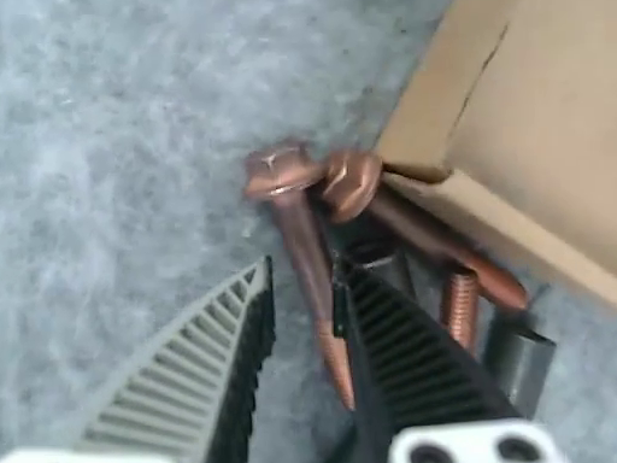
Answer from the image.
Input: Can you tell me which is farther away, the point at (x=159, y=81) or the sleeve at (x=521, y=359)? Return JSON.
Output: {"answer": "sleeve at (x=521, y=359)"}
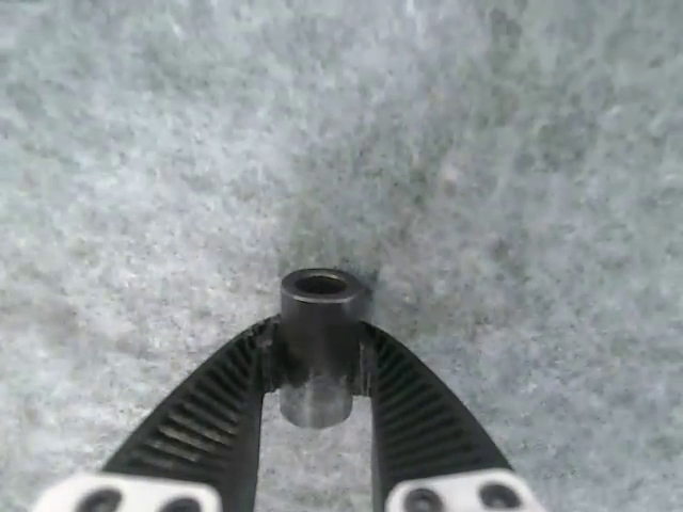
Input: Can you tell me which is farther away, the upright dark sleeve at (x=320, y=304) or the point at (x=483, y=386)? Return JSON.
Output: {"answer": "point at (x=483, y=386)"}
